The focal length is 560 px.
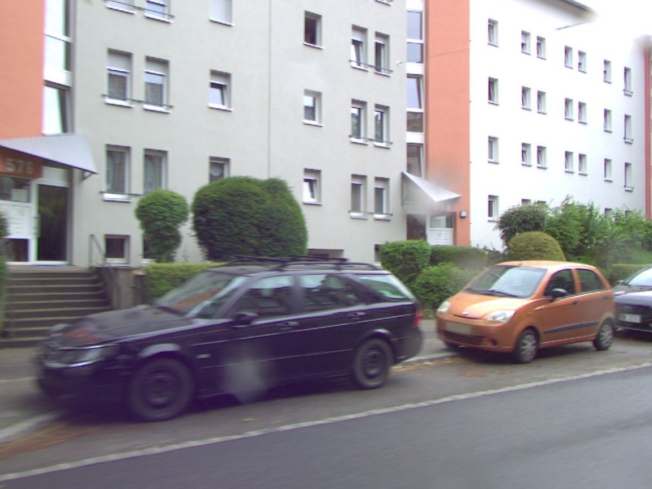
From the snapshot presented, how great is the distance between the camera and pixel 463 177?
2319cm

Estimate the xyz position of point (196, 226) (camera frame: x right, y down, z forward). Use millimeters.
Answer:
(-3254, -439, 13681)

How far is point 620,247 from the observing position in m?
26.0

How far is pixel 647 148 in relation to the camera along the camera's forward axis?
36.0m

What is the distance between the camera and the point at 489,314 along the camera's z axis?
8.90m

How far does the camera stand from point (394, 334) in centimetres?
727

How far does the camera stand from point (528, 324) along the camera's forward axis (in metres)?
9.20

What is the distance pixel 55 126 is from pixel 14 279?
4900 millimetres

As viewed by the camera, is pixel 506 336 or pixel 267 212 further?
pixel 267 212

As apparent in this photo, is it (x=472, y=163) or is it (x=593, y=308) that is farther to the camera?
(x=472, y=163)

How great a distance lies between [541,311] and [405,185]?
42.6 feet

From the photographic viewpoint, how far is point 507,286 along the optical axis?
369 inches

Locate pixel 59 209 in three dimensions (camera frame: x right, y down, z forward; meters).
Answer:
(-8.52, -1.07, 16.93)

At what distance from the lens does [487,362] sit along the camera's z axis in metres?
8.65

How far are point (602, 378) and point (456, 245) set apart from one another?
37.1 ft

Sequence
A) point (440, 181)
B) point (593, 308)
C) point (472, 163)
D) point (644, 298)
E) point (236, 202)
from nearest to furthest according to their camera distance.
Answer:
point (593, 308) → point (644, 298) → point (236, 202) → point (440, 181) → point (472, 163)

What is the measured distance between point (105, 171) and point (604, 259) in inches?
795

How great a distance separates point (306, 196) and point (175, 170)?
199 inches

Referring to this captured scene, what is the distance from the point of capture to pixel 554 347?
33.6ft

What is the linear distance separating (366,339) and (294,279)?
1.25 m

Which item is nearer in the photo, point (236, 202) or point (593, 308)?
point (593, 308)

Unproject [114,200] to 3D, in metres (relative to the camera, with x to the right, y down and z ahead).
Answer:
(-6.05, -1.22, 15.37)

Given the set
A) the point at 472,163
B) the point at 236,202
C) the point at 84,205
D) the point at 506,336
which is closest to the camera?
the point at 506,336
